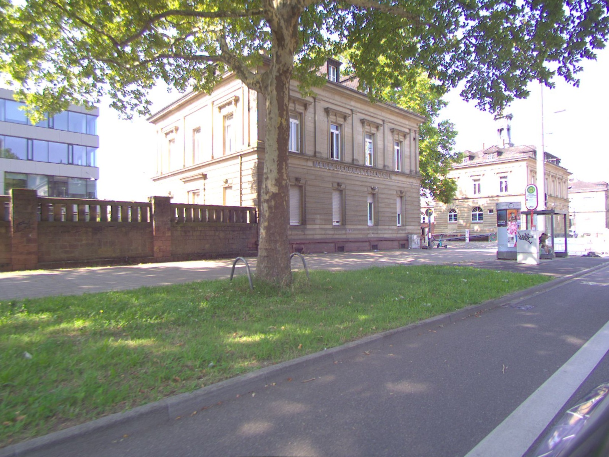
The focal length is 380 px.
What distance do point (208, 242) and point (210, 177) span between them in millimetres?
6362

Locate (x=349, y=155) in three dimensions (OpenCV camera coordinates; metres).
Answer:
(2.80, -4.41, 23.84)

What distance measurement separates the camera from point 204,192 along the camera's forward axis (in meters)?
22.2

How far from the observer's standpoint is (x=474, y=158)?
178ft

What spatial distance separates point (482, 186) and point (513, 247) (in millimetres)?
40332

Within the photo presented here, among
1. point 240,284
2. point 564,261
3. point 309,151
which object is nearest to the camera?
point 240,284

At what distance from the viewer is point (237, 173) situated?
65.1 feet

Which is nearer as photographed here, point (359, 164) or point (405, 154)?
point (359, 164)

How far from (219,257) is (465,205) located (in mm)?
46378

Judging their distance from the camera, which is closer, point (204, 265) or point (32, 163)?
point (204, 265)

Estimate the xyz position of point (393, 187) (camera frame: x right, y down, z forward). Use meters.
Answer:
(6.19, -2.77, 26.97)

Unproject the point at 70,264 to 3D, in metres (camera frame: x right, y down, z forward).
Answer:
(-8.17, 1.23, 12.61)

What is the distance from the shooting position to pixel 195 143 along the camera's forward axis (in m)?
23.8

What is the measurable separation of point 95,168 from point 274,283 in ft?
146

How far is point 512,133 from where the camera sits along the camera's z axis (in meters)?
60.8

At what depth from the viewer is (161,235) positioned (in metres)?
14.9

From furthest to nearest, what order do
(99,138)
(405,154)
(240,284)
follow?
1. (99,138)
2. (405,154)
3. (240,284)

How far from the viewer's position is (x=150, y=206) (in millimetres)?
14972

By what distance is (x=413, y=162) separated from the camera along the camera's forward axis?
28946 mm

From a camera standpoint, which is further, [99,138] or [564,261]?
[99,138]

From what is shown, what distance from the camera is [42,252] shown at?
12117mm

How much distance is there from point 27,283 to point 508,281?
39.7 ft

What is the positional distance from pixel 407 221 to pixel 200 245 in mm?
16967
